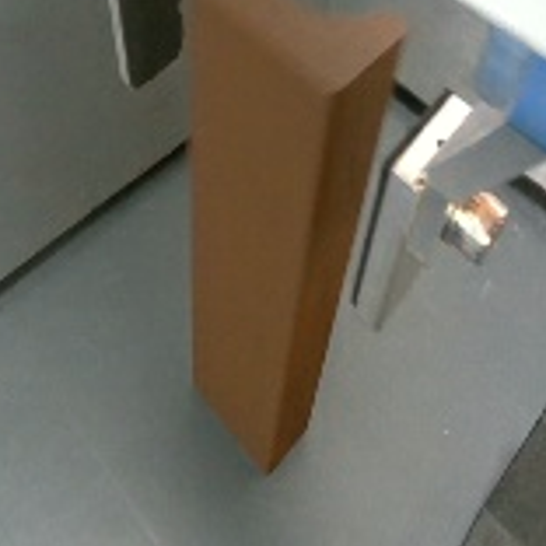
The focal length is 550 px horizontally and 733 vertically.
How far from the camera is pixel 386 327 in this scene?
0.275 meters

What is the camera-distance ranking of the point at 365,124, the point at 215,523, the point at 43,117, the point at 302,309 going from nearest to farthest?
the point at 365,124, the point at 302,309, the point at 215,523, the point at 43,117

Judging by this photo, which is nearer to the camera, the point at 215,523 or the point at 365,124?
the point at 365,124

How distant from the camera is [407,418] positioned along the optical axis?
0.828 feet

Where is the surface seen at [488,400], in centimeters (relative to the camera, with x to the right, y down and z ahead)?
(9.9, 4.4, 26.2)

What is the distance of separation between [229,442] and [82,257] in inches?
4.20

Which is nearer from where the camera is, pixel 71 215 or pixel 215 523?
pixel 215 523

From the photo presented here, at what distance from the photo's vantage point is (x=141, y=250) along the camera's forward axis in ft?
0.922

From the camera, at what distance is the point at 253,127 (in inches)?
5.50

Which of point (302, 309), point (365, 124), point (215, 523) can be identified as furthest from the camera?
point (215, 523)

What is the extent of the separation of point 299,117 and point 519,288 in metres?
0.213

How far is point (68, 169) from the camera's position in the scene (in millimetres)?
271

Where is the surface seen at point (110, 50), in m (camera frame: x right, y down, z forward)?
(-0.086, -0.089, 0.282)

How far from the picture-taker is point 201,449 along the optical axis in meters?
0.234

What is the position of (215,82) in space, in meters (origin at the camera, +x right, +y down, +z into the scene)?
(-0.015, -0.038, 0.143)

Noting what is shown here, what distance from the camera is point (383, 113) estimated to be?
0.140 m

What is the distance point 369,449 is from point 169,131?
167mm

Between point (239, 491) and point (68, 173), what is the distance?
0.480ft

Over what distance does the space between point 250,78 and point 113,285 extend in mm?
160

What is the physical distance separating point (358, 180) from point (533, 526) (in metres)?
0.142

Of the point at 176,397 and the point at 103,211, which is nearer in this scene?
the point at 176,397

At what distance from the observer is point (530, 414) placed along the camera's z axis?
0.261 metres

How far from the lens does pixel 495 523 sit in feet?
0.743
